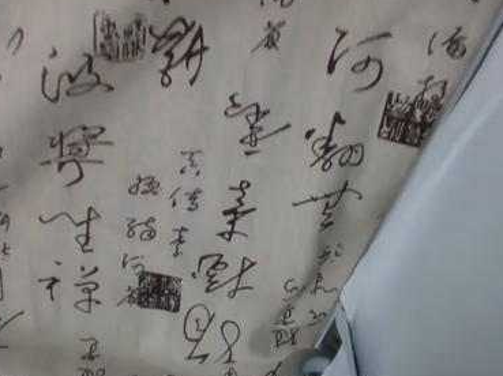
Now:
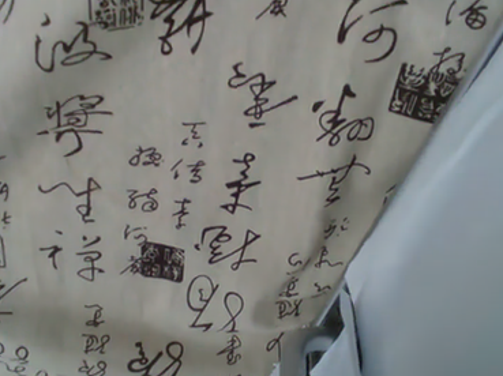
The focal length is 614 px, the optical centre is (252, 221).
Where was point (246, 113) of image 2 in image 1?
[241, 142]
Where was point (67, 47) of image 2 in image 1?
[72, 77]
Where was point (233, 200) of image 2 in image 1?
[230, 228]
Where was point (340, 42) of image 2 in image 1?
[329, 73]
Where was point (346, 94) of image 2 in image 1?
[337, 121]
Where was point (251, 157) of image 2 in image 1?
[247, 184]
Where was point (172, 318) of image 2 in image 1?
[168, 349]
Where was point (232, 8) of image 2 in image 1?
[228, 43]
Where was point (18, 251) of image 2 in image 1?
[16, 282]
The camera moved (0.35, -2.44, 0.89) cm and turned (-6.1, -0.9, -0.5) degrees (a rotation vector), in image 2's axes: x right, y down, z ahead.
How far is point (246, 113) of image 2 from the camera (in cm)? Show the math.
Same point in image 1: (241, 142)
Lens distortion: small
Corrected for the turn = (241, 142) rotated by (6.1, 0.9, 0.5) degrees = (252, 74)
Shift in y = 74 − 113 = -39 px
Pixels from centre = 74 − 221 = -147 px
Depth = (focal length × move down − pixels from centre × move ahead) / shift = (614 × (-2.44) − (-147) × 0.89) / (-39) = (-1498.16 − (-130.83)) / (-39) = -1367.33 / (-39) = 35.1 cm
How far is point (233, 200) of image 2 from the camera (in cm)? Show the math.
Same point in image 1: (230, 228)
Lens distortion: small
Corrected for the turn = (230, 228) rotated by (6.1, 0.9, 0.5) degrees = (240, 162)
Shift in y = 162 − 200 = -38 px
Pixels from centre = 162 − 221 = -59 px
Depth = (focal length × move down − pixels from centre × move ahead) / shift = (614 × (-2.44) − (-59) × 0.89) / (-38) = (-1498.16 − (-52.51)) / (-38) = -1445.65 / (-38) = 38.0 cm
